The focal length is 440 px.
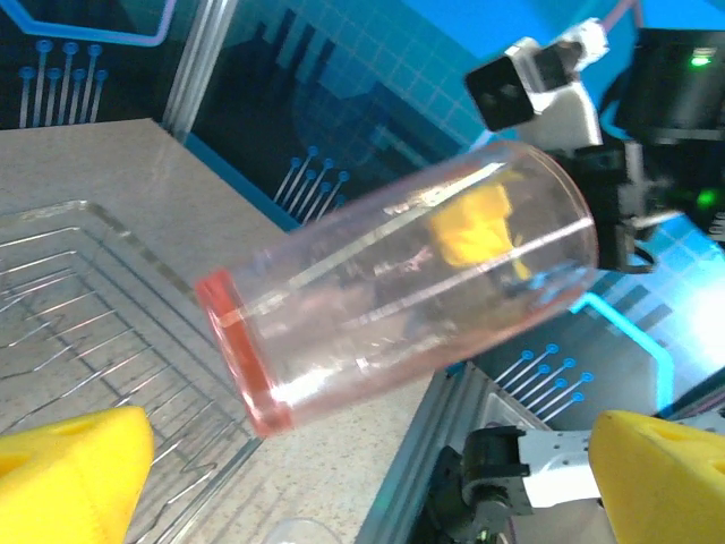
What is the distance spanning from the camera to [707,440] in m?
0.075

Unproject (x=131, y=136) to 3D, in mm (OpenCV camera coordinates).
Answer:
(-398, -233, 756)

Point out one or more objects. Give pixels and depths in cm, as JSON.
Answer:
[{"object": "pink cup", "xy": [397, 285], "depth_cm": 14.8}]

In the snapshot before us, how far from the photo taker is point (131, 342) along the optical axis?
489mm

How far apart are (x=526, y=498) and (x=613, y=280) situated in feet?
1.224

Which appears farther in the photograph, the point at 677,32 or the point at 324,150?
the point at 324,150

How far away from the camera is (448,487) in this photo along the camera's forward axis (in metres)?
0.512

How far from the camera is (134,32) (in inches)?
26.70

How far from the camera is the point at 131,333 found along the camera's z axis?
0.497m

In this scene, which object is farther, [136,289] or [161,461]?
[136,289]

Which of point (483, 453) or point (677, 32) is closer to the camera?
point (677, 32)

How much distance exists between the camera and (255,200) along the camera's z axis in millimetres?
841

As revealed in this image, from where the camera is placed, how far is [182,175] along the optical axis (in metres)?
0.756

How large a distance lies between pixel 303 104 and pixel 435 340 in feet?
2.303

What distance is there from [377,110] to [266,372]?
2.149ft

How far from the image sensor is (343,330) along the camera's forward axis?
143 millimetres

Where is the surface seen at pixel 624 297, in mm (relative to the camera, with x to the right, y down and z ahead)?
(397, 39, 662)

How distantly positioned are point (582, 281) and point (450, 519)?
0.423 metres
